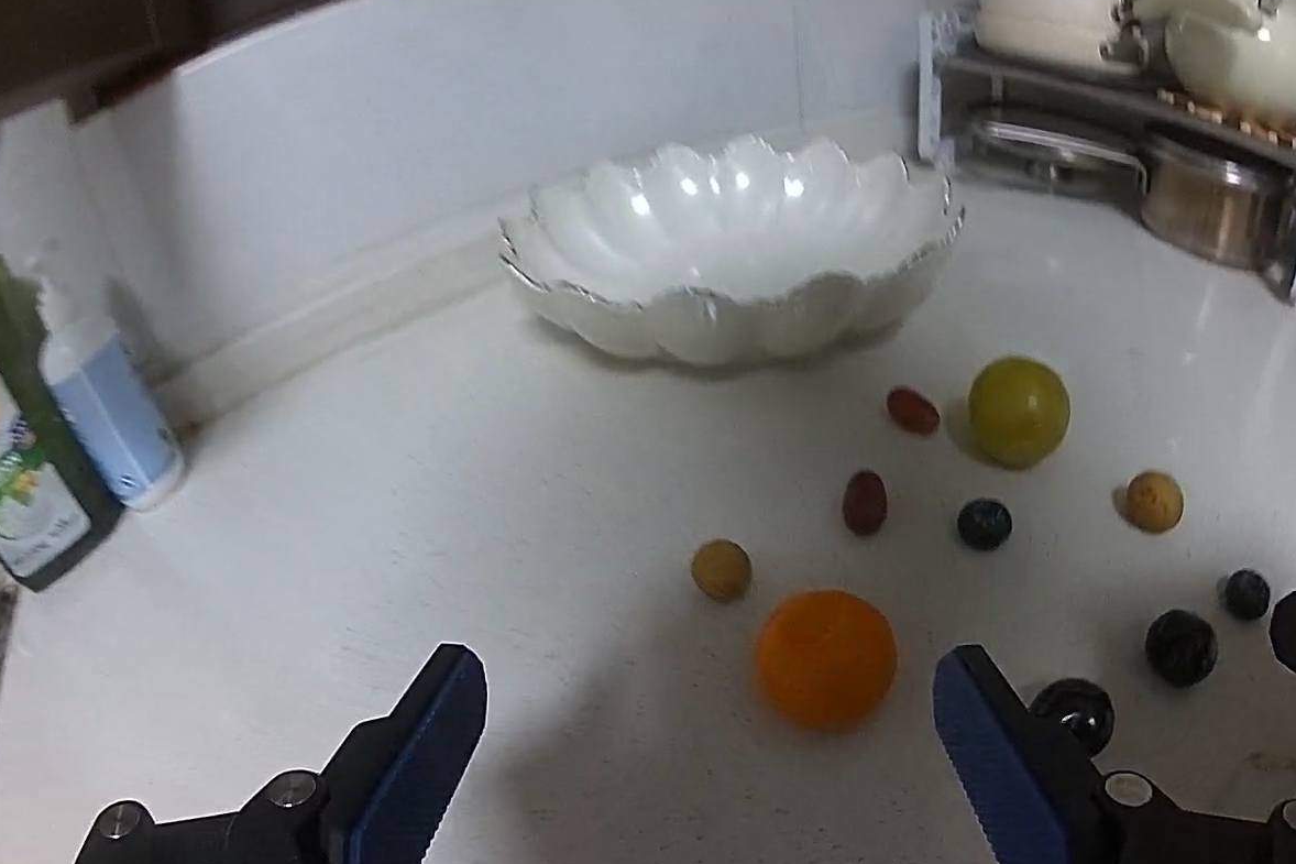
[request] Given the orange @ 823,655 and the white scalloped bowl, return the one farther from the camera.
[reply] Of the orange @ 823,655 and the white scalloped bowl, the more distant from the viewpoint is the white scalloped bowl.
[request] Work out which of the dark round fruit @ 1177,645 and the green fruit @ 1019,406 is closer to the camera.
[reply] Between the dark round fruit @ 1177,645 and the green fruit @ 1019,406, the one more in the foreground is the dark round fruit.
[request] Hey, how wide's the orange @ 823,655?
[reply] To fit around the orange @ 823,655, the fingers should spread 4.4 cm.
